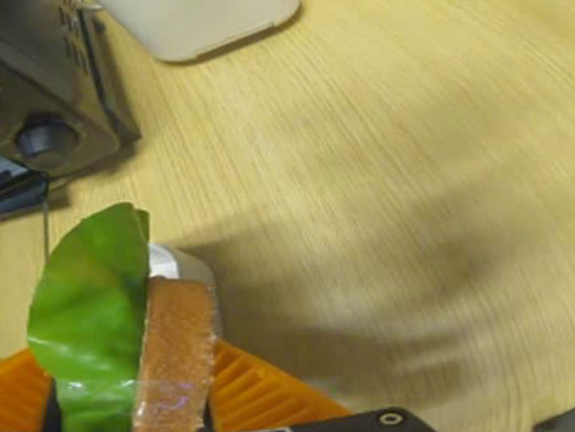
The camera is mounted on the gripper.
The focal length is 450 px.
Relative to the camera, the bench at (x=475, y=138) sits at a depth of 21 centimeters.
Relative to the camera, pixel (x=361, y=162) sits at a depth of 23 centimeters.
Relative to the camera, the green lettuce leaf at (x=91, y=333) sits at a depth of 10 centimeters.
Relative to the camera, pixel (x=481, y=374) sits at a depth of 18 centimeters.
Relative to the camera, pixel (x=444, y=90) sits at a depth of 23 centimeters.
